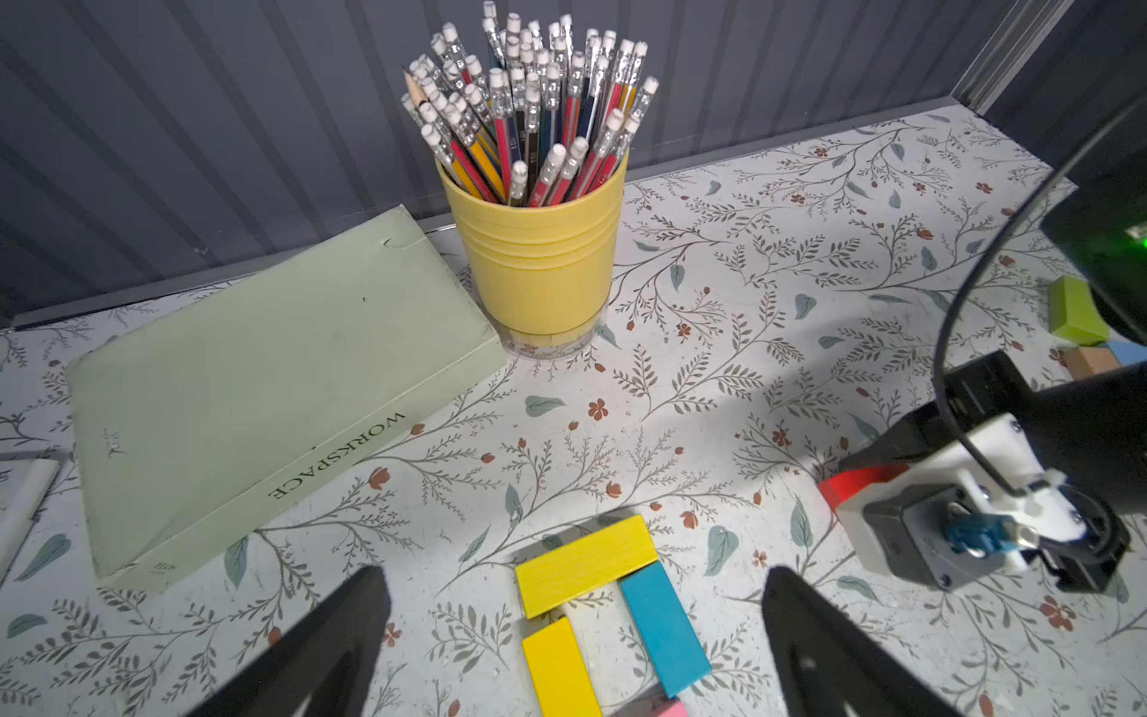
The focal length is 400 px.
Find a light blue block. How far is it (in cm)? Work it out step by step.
Pixel: (678, 658)
Edge pixels: (643, 639), (688, 618)
Size in the image = √((688 - 643)² + (639 - 618)²) = 50 px
Actual size ≈ 2.9 cm
Distance = focal length · actual size / size in the image = 400 · 2.9 / 50 = 23.2 cm
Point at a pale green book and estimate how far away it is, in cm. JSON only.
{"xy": [241, 399], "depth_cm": 28.5}
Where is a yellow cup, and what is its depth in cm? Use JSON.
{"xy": [539, 255], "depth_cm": 23.7}
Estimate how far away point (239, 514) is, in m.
0.263
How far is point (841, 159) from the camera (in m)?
0.478
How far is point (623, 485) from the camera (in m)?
0.295
